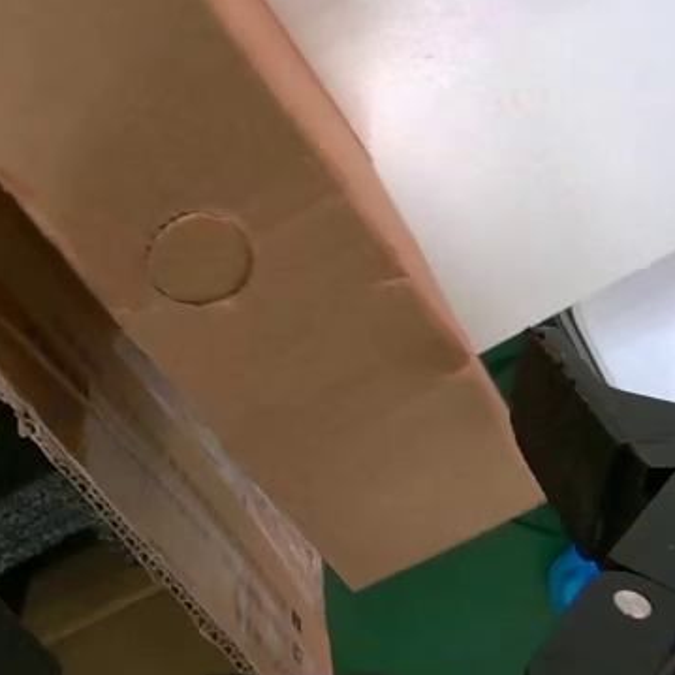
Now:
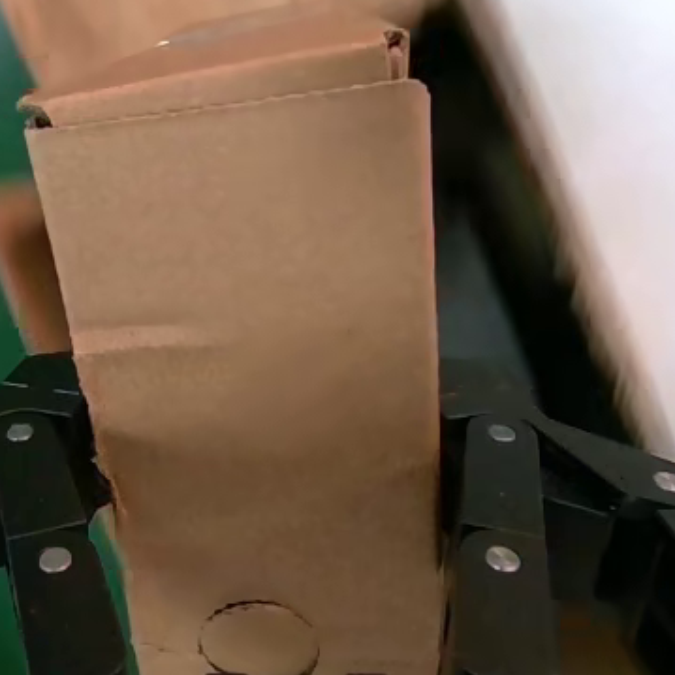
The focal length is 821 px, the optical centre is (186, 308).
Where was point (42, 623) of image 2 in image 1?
on the gripper
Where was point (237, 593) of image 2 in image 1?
moved
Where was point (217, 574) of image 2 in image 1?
moved
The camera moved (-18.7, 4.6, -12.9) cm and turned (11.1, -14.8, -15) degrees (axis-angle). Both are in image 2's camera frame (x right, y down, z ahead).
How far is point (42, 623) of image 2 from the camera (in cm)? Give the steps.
Match in image 1: it moves with the camera, so can't triangulate
Depth ≈ 8.8 cm
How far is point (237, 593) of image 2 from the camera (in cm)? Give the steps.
Match in image 1: it moved, so can't triangulate
Depth ≈ 13.6 cm
